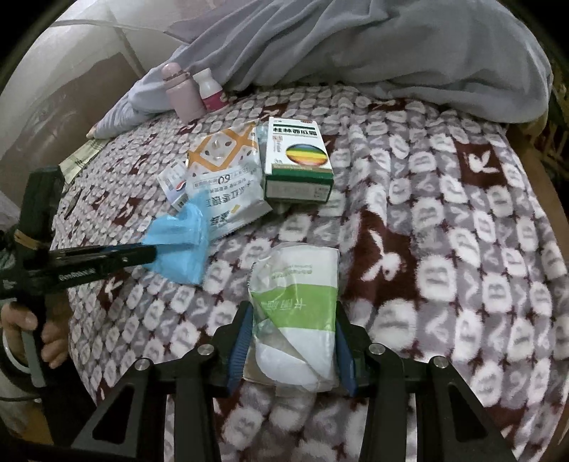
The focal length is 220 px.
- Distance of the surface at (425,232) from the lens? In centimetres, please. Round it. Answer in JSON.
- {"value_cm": 12}
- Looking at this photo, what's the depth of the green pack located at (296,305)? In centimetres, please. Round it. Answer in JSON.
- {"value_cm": 10}
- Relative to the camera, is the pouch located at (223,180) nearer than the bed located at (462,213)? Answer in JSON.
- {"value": false}
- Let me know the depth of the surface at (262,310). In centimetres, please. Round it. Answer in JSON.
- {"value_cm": 11}
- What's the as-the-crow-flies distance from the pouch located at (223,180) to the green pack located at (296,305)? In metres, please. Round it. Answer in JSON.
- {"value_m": 0.14}
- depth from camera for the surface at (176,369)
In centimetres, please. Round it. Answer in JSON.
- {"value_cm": 7}
